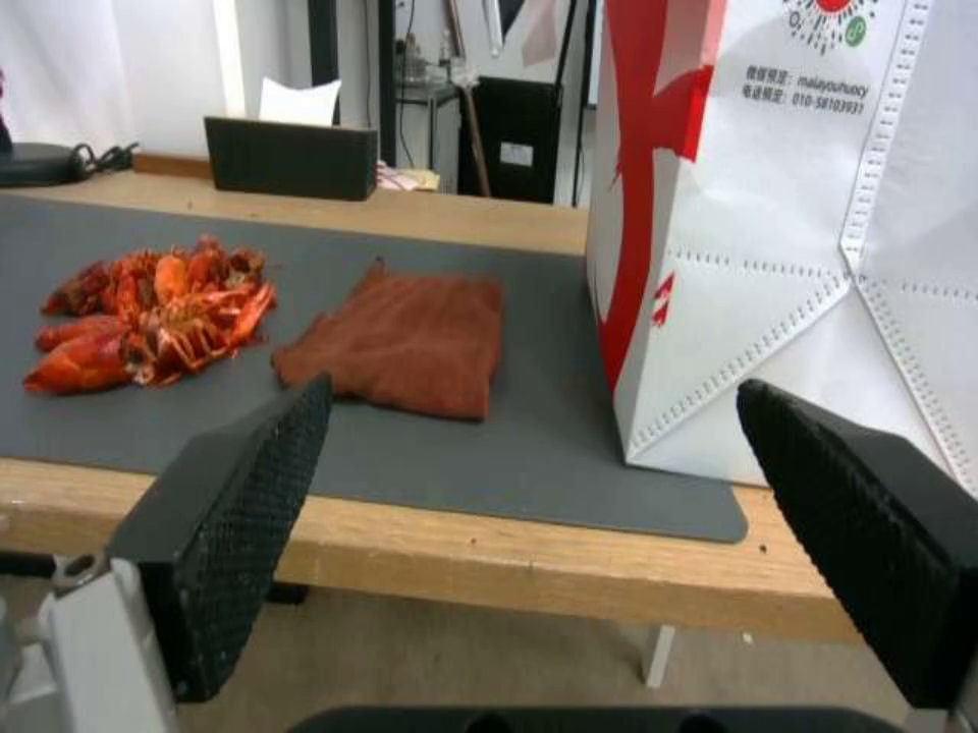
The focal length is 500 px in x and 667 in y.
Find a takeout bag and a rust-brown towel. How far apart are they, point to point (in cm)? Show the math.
Takeout bag: at (782, 230), depth ≈ 24.3 cm
Rust-brown towel: at (413, 342), depth ≈ 35.8 cm
Offset across the image ≈ 20.2 cm
Depth offset = 35.8 - 24.3 = 11.5 cm
Total distance = √(offset across the image² + depth offset²) = √(20.2² + 11.5²) = 23.2 cm
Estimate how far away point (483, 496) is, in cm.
26.0
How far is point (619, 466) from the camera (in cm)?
28.7
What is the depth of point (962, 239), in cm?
23.9
